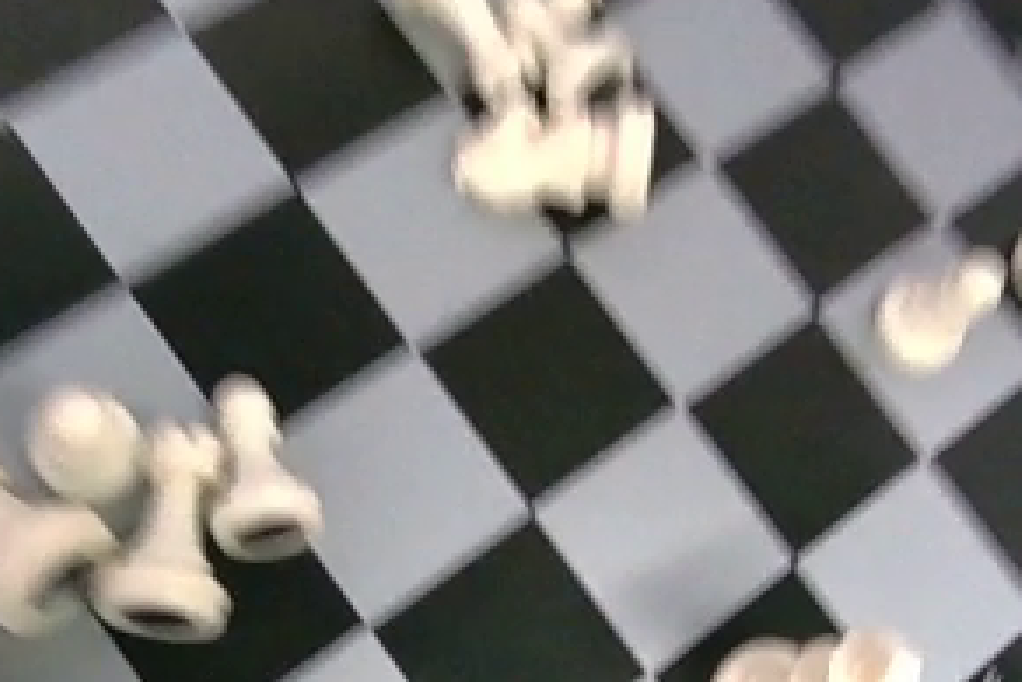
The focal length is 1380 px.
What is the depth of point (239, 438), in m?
0.199
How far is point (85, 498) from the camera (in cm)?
19.7
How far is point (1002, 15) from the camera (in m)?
0.258
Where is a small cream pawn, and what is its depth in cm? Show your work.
Position in the image: (264, 515)
Edges: (264, 389), (264, 561)
Apparent size = 561 - 389 = 172 px
True size ≈ 2.5 cm
Depth = focal length × true size / apparent size = 1380 × 2.5 / 172 = 20.1 cm
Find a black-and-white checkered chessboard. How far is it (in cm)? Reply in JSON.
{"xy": [78, 106], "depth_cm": 21.2}
